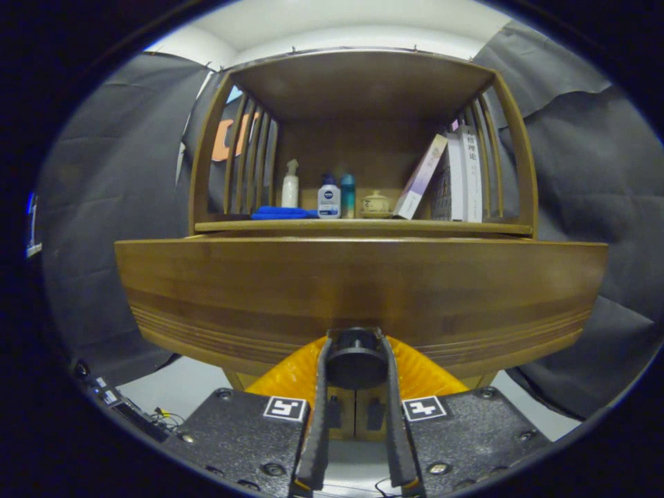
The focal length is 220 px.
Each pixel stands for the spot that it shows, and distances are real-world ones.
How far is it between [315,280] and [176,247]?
0.414 ft

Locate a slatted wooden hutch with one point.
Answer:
[361, 83]

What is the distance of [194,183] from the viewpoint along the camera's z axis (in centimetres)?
30.4

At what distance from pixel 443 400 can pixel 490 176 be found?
1.615 feet

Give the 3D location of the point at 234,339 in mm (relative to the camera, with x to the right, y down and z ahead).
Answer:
(-85, 86, 160)

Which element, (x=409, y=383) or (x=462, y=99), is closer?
(x=409, y=383)

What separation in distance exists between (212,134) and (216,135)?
12 millimetres

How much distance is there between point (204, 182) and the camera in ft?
1.062

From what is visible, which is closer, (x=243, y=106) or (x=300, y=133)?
(x=243, y=106)

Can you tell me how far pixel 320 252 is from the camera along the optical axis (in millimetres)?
135

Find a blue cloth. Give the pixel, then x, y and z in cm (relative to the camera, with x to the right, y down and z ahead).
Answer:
[281, 213], at (-11.7, -9.3, 49.9)

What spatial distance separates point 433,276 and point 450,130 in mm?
649

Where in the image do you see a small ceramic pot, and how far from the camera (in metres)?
(375,203), 0.526 metres

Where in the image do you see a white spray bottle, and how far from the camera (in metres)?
(290, 185), 0.585 metres

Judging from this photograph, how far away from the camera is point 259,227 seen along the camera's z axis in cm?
29.9

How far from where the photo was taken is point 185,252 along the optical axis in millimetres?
153

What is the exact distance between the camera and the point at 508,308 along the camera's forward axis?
0.411 ft

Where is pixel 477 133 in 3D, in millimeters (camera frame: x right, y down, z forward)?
(317, -309, 354)

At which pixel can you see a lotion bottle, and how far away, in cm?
(329,198), 58.1 cm

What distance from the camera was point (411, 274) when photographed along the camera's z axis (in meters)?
0.132

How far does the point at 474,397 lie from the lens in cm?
5.3

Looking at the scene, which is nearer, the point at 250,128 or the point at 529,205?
the point at 529,205
